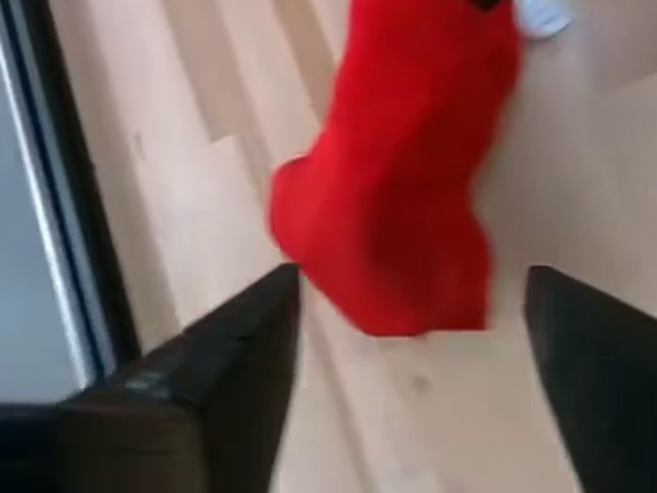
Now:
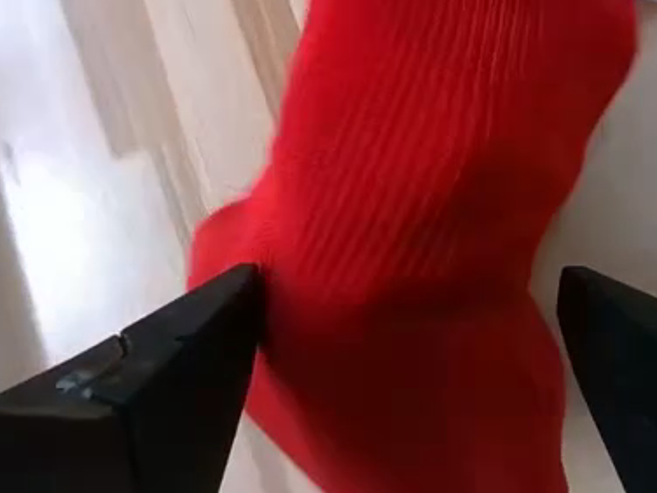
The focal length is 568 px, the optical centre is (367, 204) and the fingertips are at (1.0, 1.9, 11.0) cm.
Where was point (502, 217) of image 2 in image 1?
[443, 153]
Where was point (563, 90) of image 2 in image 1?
[475, 88]
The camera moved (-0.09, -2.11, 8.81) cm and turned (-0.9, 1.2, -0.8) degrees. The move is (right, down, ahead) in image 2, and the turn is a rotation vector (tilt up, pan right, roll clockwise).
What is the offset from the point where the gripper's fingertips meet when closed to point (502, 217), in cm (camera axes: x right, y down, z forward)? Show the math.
Same point in image 1: (443, 153)
Lens distortion: small
Without the rotation = (443, 153) rotated by (0.9, -1.2, 0.8) degrees = (432, 145)
Disparity in y = 145 - 217 = -72 px
Pixels from centre = 145 - 204 = -59 px
Depth = (focal length * move down - pixels from centre * move ahead) / disparity = (568 * (-2.11) - (-59) * 8.81) / (-72) = (-1198.48 - (-519.79)) / (-72) = -678.69 / (-72) = 9.4 cm
Right of the camera = (x - centre x) * depth / focal length = (502 - 367) * 9.4 / 568 = 2.2 cm
Down from the camera = (y - centre y) * depth / focal length = (217 - 204) * 9.4 / 568 = 0.2 cm
Offset = (right, down, depth) - fingertips = (2.2, 0.2, 9.4) - (1.0, 1.9, 11.0) = (1.2, -1.7, -1.6) cm
If I closed now, would that point be between the fingertips? no
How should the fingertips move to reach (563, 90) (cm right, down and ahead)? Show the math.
Same point in image 1: (475, 88)
Lens distortion: small
Without the rotation = (475, 88) rotated by (0.9, -1.2, 0.8) degrees = (465, 81)
Disparity in x = 465 - 563 = -98 px
Pixels from centre = 465 - 367 = 98 px
Depth = (focal length * move right - pixels from centre * move ahead) / disparity = (568 * (-0.09) - 98 * 8.81) / (-98) = (-51.12 - 863.38) / (-98) = -914.5 / (-98) = 9.3 cm
Right of the camera = (x - centre x) * depth / focal length = (563 - 367) * 9.3 / 568 = 3.2 cm
Down from the camera = (y - centre y) * depth / focal length = (90 - 204) * 9.3 / 568 = -1.9 cm
Offset = (right, down, depth) - fingertips = (3.2, -1.9, 9.3) - (1.0, 1.9, 11.0) = (2.2, -3.8, -1.7) cm
If I closed now, would that point be between the fingertips? no
